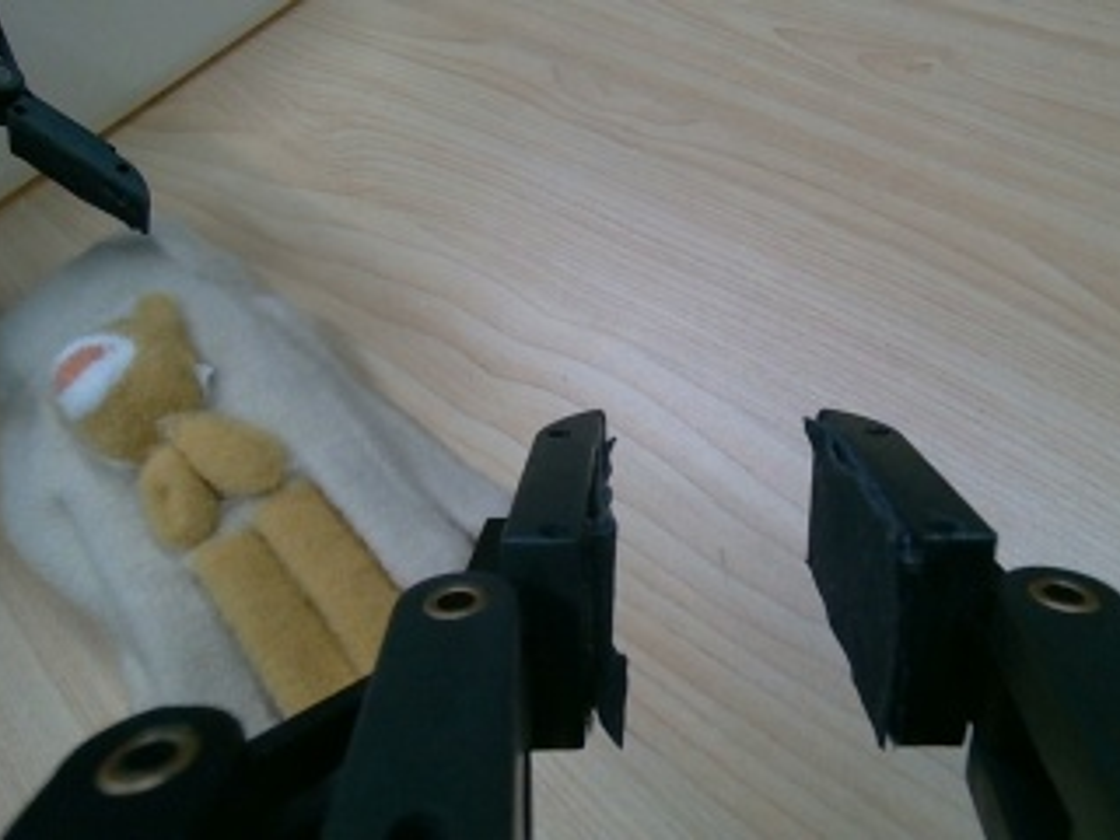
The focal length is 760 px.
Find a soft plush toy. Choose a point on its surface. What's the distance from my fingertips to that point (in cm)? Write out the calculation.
Where the fingertips would meet: at (706, 464), depth ≈ 11.2 cm
Soft plush toy: at (232, 498), depth ≈ 18.8 cm
Ahead = object depth - fingertip depth = 18.8 - 11.2 = 7.6 cm
Right of the fingertips ≈ -11.2 cm
Down from the fingertips ≈ 1.3 cm
Total distance = sqrt(ahead^2 + right^2 + down^2) = sqrt(7.6^2 + (-11.2)^2 + 1.3^2) = 13.6 cm
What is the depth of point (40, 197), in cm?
33.4
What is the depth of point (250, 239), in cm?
29.5
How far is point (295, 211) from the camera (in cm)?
30.0
